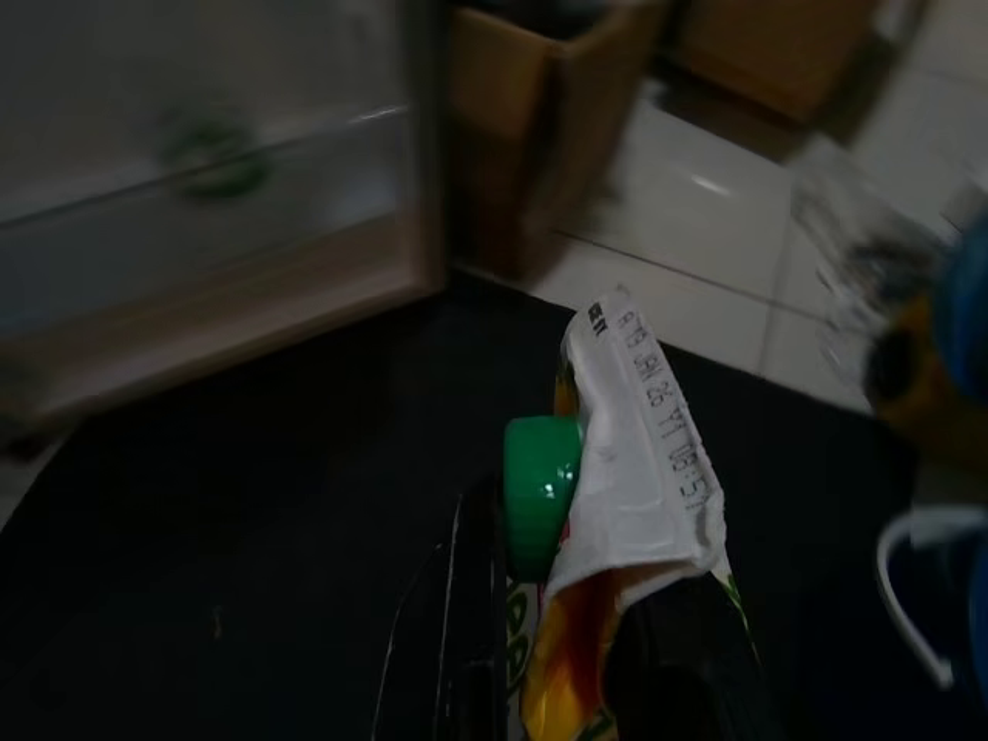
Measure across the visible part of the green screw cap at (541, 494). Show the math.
Actual size ≈ 2.5 cm
Edge pixels: (541, 416), (541, 582)
Size in pixels = 582 - 416 = 166 px
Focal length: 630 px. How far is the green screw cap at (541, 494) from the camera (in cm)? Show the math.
Distance from the camera = focal length * actual size / size in pixels = 630 * 2.5 / 166 = 9.5 cm
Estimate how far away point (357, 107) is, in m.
0.450
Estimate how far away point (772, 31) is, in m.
0.873
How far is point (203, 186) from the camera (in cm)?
42.7
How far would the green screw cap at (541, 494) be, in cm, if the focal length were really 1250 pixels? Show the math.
Distance from the camera = focal length * actual size / size in pixels = 1250 * 2.5 / 166 = 18.8 cm
